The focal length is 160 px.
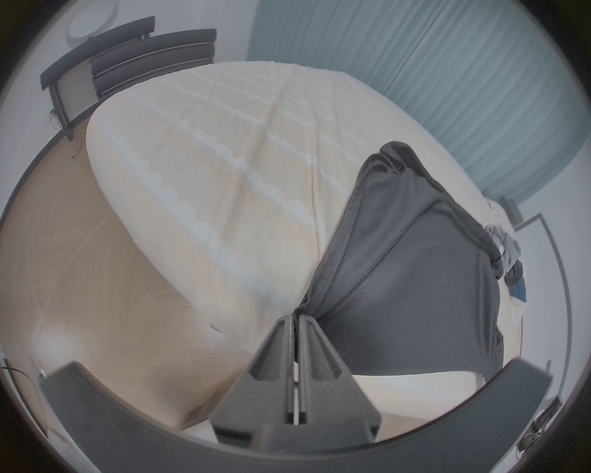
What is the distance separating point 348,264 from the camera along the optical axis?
0.442 feet

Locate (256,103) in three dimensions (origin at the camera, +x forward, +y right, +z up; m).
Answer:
(0.217, -0.065, 0.224)

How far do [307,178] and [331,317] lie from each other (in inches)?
5.64

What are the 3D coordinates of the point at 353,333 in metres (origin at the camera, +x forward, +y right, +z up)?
(0.120, 0.050, -0.084)

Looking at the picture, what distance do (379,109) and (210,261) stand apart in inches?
27.75

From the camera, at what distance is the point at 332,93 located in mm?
359

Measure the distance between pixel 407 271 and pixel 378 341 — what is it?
83mm

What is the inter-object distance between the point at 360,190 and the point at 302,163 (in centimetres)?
7.5

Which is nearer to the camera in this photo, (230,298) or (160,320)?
(230,298)

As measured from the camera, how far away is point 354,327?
0.122 metres

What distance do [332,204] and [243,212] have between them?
91 mm

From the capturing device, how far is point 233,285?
0.111 m

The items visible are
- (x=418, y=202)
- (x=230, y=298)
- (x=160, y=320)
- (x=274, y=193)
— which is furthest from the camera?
(x=160, y=320)

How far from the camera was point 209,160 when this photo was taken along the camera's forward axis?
143 mm

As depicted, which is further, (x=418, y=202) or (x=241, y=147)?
(x=418, y=202)

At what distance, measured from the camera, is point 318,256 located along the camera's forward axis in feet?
0.442

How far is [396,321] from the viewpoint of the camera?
0.133m

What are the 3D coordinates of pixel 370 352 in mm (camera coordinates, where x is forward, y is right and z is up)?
(116, 68, -106)

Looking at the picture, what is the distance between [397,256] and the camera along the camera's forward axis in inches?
6.25

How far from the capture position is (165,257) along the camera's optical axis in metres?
0.110

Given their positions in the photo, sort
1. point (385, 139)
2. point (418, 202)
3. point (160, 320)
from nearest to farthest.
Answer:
point (418, 202)
point (385, 139)
point (160, 320)

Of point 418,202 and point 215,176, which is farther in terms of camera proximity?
point 418,202

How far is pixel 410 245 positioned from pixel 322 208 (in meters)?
0.121
